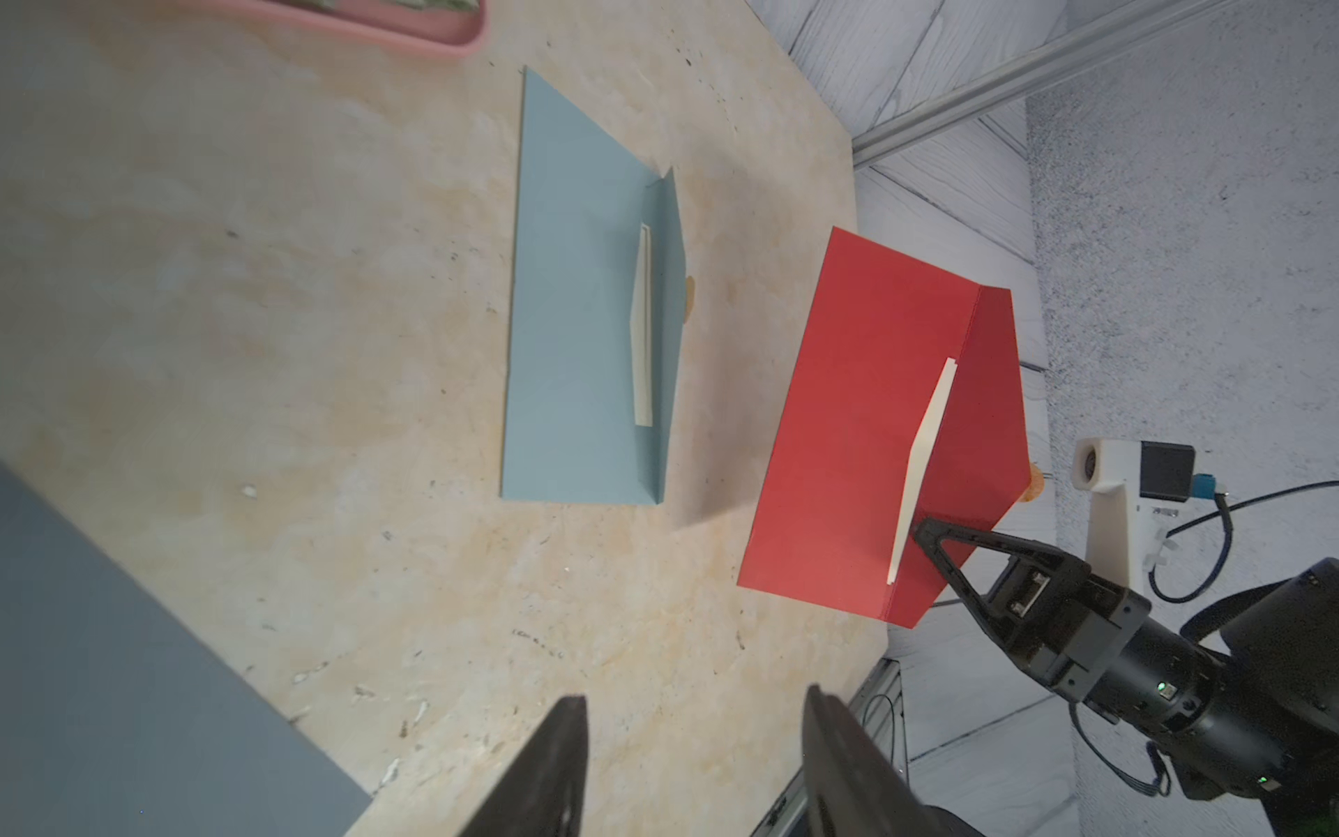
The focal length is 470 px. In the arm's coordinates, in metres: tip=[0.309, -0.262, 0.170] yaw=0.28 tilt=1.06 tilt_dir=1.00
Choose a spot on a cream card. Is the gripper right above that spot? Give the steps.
Cream card: pixel (920, 462)
Where the gripper would land: (376, 617)
Gap right in the picture ≈ 0.238 m
Gap up in the picture ≈ 0.067 m
Picture right, in the arm's axes = (cos(yaw), sin(yaw)) = (cos(0.28), sin(0.28)) = (0.961, 0.276)
Picture up, in the arm's axes = (-sin(yaw), cos(yaw)) = (-0.276, 0.961)
Move = gap right × picture right + gap up × picture up = 0.238 × (0.961, 0.276) + 0.067 × (-0.276, 0.961) = (0.210, 0.130) m
Goal = tip + move = (0.309, -0.262) + (0.210, 0.130) = (0.519, -0.132) m
Distance to move = √(0.210² + 0.130²) = 0.247 m
Lined up (within 0.02 m)? 0.247 ≥ 0.02, so no
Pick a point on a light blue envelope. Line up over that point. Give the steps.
Light blue envelope: pixel (581, 327)
Where the gripper would land: (376, 617)
Gap right in the picture ≈ 0.092 m
Gap up in the picture ≈ 0.139 m
Picture right, in the arm's axes = (cos(yaw), sin(yaw)) = (cos(0.28), sin(0.28)) = (0.961, 0.276)
Picture up, in the arm's axes = (-sin(yaw), cos(yaw)) = (-0.276, 0.961)
Move = gap right × picture right + gap up × picture up = 0.092 × (0.961, 0.276) + 0.139 × (-0.276, 0.961) = (0.050, 0.159) m
Goal = tip + move = (0.309, -0.262) + (0.050, 0.159) = (0.359, -0.103) m
Distance to move = √(0.050² + 0.159²) = 0.167 m
Lined up to begin with (within 0.02 m)? 0.167 ≥ 0.02, so no
